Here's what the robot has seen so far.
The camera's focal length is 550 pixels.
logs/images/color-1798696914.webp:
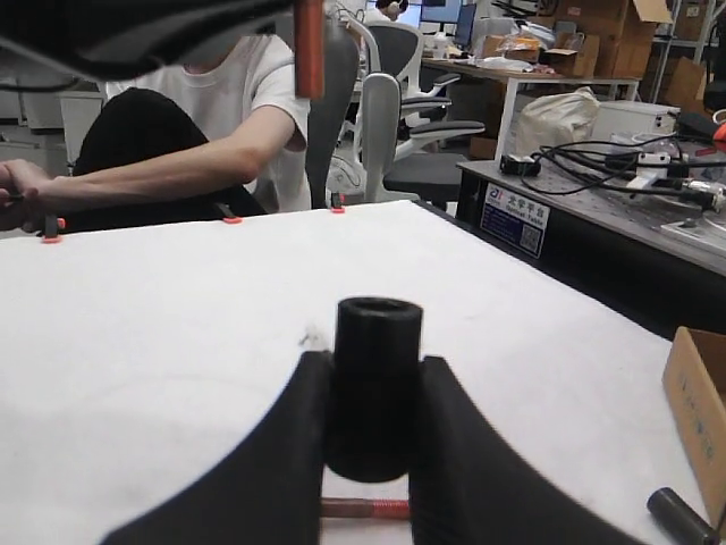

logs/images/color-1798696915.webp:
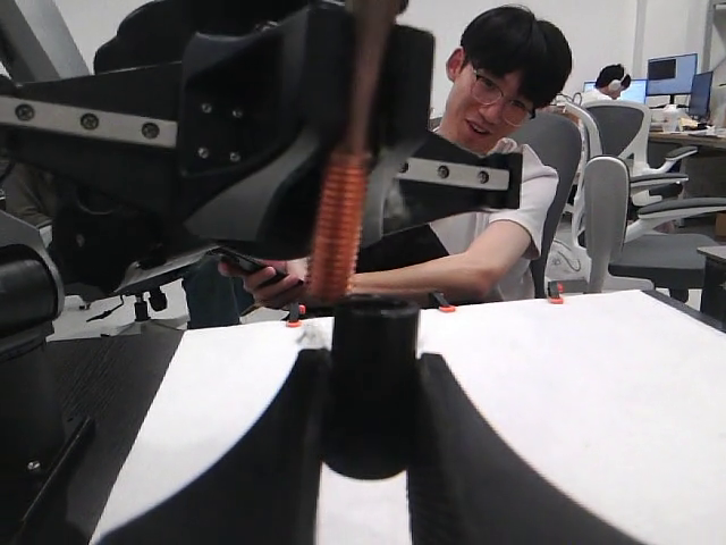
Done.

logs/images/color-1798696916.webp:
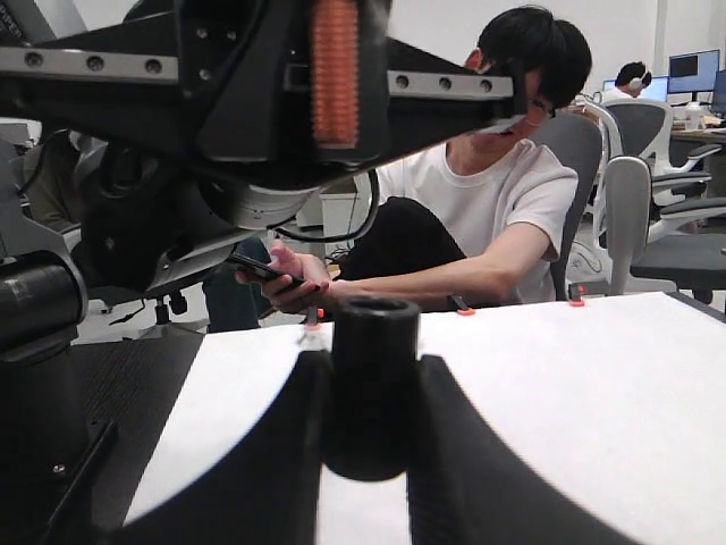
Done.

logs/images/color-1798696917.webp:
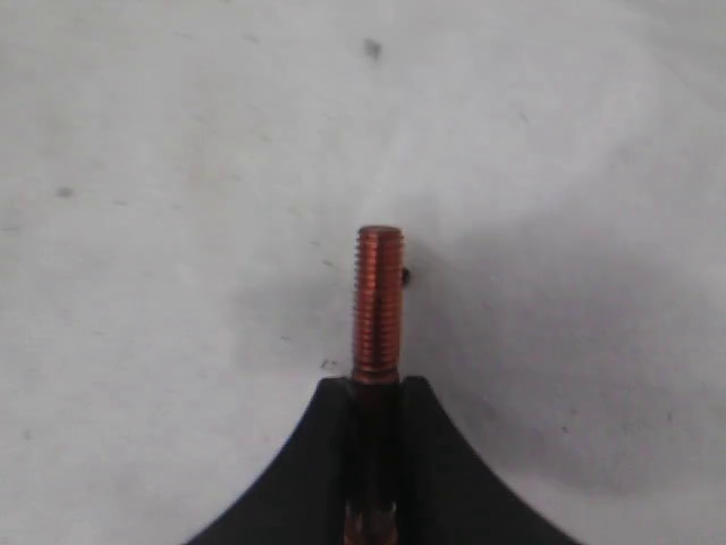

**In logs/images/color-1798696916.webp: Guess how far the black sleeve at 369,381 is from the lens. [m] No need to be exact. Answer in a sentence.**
I'd estimate 0.10m.

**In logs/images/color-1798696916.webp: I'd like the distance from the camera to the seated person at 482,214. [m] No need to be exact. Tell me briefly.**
Maybe 0.96m.

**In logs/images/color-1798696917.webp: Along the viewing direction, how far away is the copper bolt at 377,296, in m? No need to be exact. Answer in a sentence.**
I'd estimate 0.10m.

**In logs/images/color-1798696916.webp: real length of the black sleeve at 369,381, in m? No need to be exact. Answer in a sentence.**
It measures roughly 0.03m.

